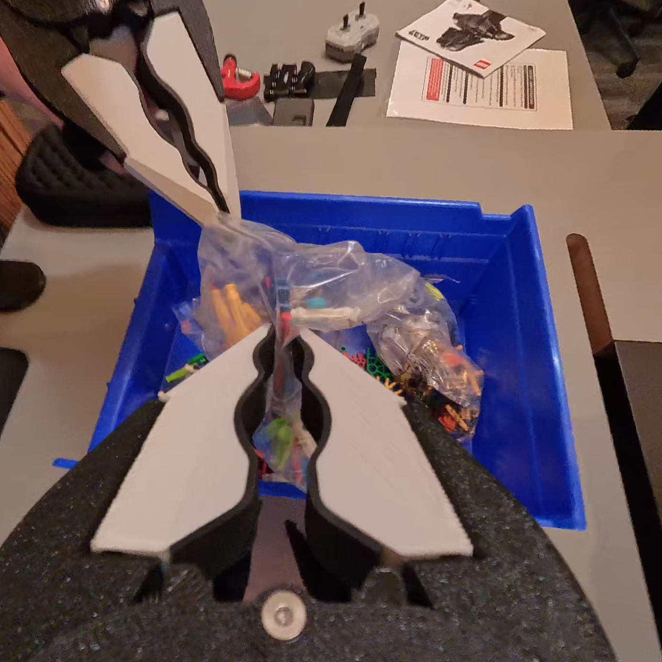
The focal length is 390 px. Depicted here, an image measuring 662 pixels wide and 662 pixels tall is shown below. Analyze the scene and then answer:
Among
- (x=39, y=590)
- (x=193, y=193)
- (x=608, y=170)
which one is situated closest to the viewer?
(x=39, y=590)

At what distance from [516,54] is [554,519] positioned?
819 millimetres

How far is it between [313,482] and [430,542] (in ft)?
0.074

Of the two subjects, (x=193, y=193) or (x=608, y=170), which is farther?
(x=608, y=170)

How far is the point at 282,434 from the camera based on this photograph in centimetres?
15.4

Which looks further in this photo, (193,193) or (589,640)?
(193,193)

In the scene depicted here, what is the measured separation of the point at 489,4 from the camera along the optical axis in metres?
0.849

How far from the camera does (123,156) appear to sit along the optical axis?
186 millimetres

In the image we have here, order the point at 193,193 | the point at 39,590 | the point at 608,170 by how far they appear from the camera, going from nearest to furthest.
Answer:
the point at 39,590 < the point at 193,193 < the point at 608,170

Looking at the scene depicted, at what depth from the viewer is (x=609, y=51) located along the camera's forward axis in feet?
7.686

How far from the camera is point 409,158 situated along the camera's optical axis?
1.548 feet

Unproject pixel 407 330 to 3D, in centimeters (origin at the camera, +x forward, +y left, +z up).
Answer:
(29.4, -5.3, -0.2)

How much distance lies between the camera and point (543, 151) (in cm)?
48.2

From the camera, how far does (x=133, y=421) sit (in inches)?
3.23

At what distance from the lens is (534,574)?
0.061 metres

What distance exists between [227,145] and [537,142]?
1.344ft

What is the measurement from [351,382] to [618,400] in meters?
0.347

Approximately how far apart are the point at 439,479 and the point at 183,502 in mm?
49

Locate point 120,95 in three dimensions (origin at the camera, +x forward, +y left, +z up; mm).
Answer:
(183, 101, 110)

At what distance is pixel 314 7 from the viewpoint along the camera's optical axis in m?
0.833

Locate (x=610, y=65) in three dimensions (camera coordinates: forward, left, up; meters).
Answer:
(2.283, -1.383, 1.313)

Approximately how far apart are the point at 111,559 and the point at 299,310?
99 millimetres

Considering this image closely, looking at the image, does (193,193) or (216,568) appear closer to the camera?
(216,568)
